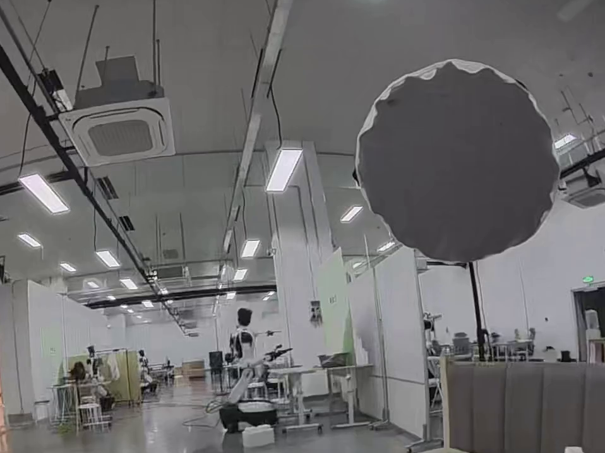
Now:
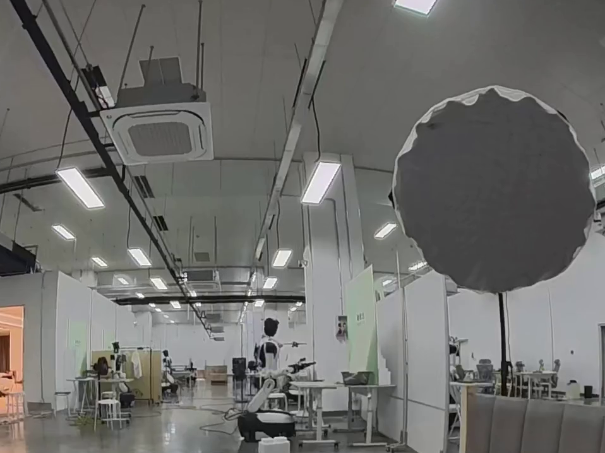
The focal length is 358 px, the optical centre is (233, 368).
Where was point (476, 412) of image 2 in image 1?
[456, 380]
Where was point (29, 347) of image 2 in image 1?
[4, 359]
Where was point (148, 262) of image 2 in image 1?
[116, 264]
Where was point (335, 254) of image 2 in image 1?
[302, 240]
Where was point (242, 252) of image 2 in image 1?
[210, 246]
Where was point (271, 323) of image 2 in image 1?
[244, 313]
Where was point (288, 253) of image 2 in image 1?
[256, 243]
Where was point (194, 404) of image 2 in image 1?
[175, 401]
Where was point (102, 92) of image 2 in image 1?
[60, 95]
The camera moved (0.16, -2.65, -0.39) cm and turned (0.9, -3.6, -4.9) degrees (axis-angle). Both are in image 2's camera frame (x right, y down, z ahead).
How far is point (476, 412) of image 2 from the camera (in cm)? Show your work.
Match in image 1: (456, 380)
Lens distortion: too large to triangulate
Depth by eye ≈ 115.7 cm
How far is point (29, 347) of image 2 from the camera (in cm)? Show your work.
Match in image 1: (4, 359)
Lens distortion: too large to triangulate
Depth by eye ≈ 657.5 cm
